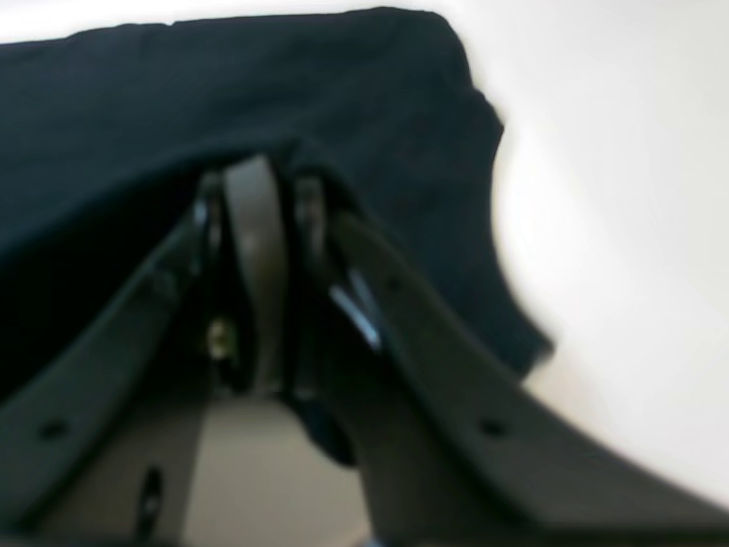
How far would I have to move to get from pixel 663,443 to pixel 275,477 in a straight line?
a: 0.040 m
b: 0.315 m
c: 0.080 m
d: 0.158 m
d
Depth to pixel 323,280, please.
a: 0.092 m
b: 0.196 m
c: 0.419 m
a
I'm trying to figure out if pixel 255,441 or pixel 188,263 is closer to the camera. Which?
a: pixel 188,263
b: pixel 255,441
a
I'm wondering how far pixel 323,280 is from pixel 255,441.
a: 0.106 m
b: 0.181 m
b
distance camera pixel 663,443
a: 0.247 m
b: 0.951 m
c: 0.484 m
a
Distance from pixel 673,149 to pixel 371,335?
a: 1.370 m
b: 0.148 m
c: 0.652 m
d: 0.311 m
d
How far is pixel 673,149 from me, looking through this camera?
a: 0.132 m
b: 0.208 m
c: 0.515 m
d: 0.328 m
d
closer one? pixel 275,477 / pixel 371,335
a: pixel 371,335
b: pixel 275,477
a
